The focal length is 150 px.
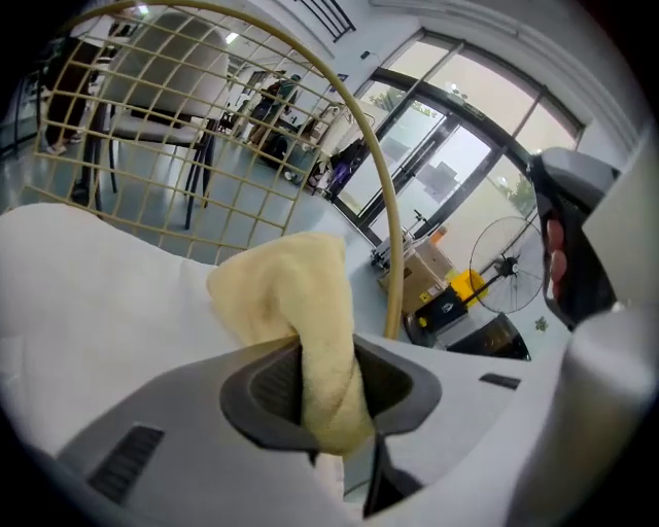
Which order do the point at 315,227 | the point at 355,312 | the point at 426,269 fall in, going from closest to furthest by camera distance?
the point at 355,312
the point at 426,269
the point at 315,227

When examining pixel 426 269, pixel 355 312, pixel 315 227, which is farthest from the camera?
pixel 315 227

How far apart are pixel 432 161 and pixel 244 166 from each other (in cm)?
266.2

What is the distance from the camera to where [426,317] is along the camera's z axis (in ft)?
5.17

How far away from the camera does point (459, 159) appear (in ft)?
5.24

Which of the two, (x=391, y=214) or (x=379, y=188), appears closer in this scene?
(x=391, y=214)

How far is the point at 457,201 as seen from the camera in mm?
1722

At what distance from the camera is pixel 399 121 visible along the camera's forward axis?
1.91 m

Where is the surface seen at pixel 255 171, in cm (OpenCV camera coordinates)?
(-95.5, -115.6, 176.9)

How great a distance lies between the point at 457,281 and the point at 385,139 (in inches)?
94.91

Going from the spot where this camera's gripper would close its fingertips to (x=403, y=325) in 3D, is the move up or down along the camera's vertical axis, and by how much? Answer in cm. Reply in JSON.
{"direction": "down", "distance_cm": 59.8}

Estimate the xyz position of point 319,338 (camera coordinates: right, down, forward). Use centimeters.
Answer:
(-0.5, 4.4, 7.9)

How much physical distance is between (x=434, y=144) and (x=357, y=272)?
2264mm

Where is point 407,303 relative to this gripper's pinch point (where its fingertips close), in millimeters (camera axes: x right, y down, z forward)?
(824, 415, 1387)

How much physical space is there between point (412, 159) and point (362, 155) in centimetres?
76.9

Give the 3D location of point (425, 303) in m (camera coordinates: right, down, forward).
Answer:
(0.997, 0.454, 1.400)

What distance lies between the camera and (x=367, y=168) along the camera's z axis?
2.34 metres

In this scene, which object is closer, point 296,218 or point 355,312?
point 355,312

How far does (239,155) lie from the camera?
1.86 meters

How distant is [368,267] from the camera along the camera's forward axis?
5.915ft

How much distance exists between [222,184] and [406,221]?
2.39 m

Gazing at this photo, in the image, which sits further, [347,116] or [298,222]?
[347,116]

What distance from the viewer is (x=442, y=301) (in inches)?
58.87

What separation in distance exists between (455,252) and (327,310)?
2536 mm

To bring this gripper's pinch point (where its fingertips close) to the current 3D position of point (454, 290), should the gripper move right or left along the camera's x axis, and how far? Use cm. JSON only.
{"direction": "right", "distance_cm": 144.4}

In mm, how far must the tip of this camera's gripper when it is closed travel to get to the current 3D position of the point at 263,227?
1082

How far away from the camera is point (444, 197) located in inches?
72.46
